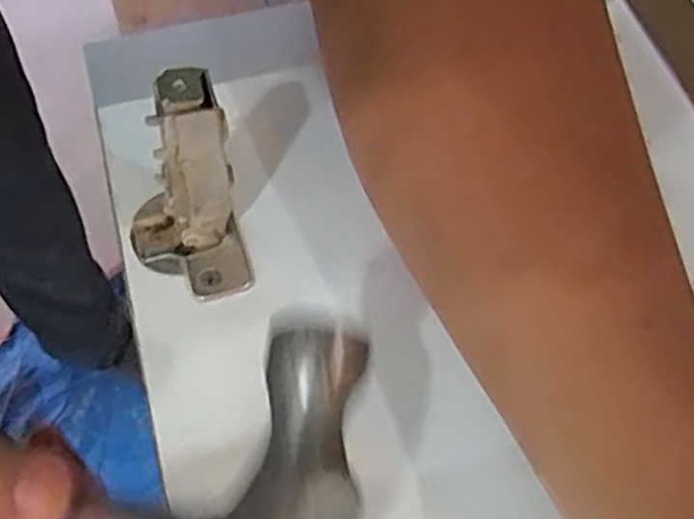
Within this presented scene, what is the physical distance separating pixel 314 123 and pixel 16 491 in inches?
6.55

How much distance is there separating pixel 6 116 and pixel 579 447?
593mm

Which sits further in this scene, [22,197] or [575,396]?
[22,197]

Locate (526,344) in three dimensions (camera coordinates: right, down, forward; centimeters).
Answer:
(4.8, 2.3, 19.2)

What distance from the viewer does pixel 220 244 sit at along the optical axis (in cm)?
26.4

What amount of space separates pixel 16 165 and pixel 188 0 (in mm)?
392

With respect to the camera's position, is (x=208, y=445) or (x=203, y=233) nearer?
(x=208, y=445)

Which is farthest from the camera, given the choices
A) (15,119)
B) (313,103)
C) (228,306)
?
(15,119)

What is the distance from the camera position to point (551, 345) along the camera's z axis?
18.7 centimetres

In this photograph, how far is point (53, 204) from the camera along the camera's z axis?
0.775 m

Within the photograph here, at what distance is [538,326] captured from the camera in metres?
0.189

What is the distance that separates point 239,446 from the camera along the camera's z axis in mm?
223

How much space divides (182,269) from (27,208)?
54.2cm

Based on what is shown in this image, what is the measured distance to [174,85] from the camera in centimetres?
20.8

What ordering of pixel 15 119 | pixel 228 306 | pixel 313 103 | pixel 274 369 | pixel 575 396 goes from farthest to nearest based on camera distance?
pixel 15 119 → pixel 313 103 → pixel 228 306 → pixel 575 396 → pixel 274 369

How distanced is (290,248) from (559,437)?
0.120 metres

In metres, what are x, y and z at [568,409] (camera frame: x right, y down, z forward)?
(0.057, 0.038, 0.182)

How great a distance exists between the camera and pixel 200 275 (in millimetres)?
257

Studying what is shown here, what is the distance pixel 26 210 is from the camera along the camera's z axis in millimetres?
735

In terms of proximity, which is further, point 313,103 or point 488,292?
point 313,103

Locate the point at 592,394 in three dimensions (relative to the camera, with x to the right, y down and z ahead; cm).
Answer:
(6.2, 3.4, 17.8)

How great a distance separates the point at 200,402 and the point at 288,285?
50 millimetres

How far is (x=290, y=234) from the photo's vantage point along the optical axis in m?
0.266
